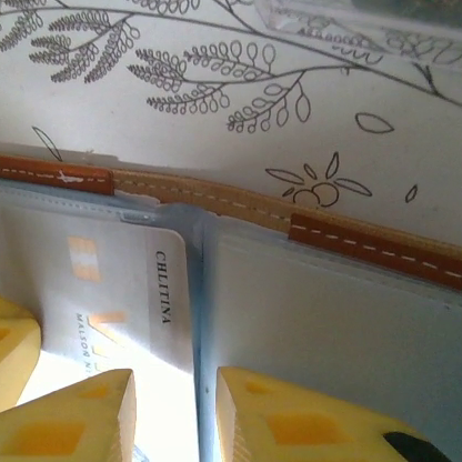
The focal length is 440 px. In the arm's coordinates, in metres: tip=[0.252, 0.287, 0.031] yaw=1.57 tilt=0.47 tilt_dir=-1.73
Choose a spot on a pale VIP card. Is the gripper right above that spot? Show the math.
Pale VIP card: at (102, 282)
Spot straight below the gripper: (190, 366)
Gap right in the image ≈ -0.022 m
Gap up in the image ≈ 0.018 m
Image right, in the arm's axes = (cos(yaw), sin(yaw)) = (cos(1.57), sin(1.57)) = (0.001, 1.000)
Image up, in the arm's axes = (-sin(yaw), cos(yaw)) = (-1.000, 0.001)
Move = gap right × image right + gap up × image up = -0.022 × (0.001, 1.000) + 0.018 × (-1.000, 0.001) = (-0.018, -0.022) m
Target = tip + move = (0.252, 0.287) + (-0.018, -0.022) = (0.234, 0.265) m
Distance to move = √((-0.018)² + (-0.022)²) = 0.028 m
Lined up (within 0.02 m)? 0.028 ≥ 0.02, so no
